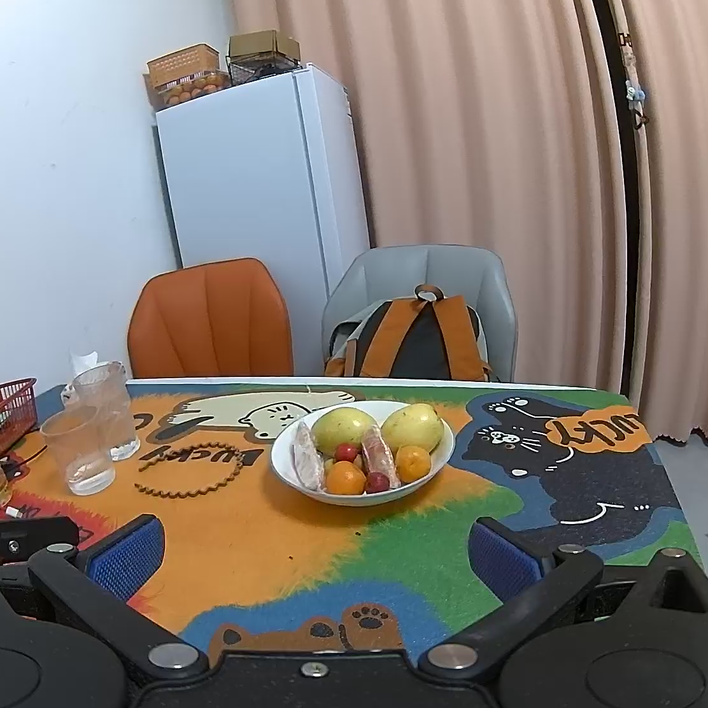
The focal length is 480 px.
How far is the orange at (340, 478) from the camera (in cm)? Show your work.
Real span ≈ 3.9 cm
Endpoints: (326, 478), (365, 478)
Span in the image = 365 - 326 = 39 px
Distance = focal length × real span / span in the image = 480 × 3.9 / 39 = 48.0 cm
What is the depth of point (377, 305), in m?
1.105
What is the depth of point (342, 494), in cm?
46.7
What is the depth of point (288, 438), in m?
0.577
